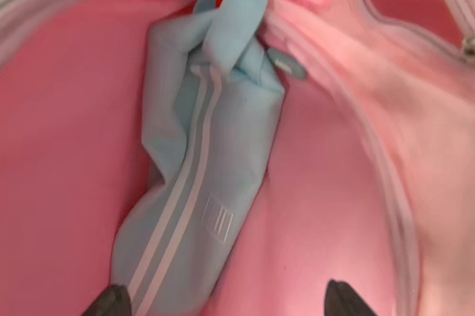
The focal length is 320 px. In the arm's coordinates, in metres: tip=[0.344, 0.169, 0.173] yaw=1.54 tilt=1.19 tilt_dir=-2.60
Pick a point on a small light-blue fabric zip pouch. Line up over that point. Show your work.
Small light-blue fabric zip pouch: pixel (198, 156)
Where the gripper would land: (447, 284)
Offset right in the picture ≈ -0.057 m
Offset up in the picture ≈ 0.062 m
Picture right, in the arm's axes = (cos(yaw), sin(yaw)) = (cos(1.54), sin(1.54)) = (0.031, 1.000)
Picture up, in the arm's axes = (-sin(yaw), cos(yaw)) = (-1.000, 0.031)
Move = offset right × picture right + offset up × picture up = -0.057 × (0.031, 1.000) + 0.062 × (-1.000, 0.031) = (-0.064, -0.055) m
New position = tip + move = (0.344, 0.169) + (-0.064, -0.055) = (0.280, 0.114) m
Distance to move = √((-0.064)² + (-0.055)²) = 0.084 m
Lined up already (within 0.02 m)? 0.084 ≥ 0.02, so no
